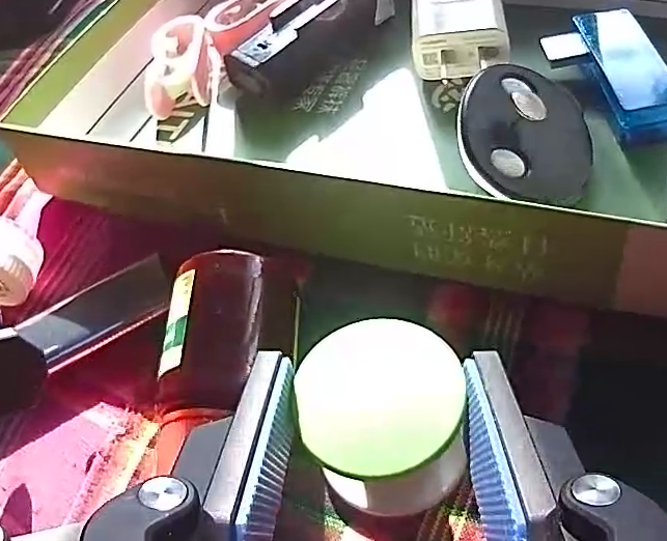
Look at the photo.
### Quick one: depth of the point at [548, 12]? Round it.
Roughly 22cm from the viewpoint.

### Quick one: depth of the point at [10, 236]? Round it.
Roughly 19cm from the viewpoint.

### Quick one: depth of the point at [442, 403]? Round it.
Roughly 11cm from the viewpoint.

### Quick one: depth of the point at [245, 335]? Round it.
Roughly 15cm from the viewpoint.

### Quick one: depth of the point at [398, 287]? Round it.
Roughly 17cm from the viewpoint.

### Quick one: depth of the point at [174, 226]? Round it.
Roughly 20cm from the viewpoint.

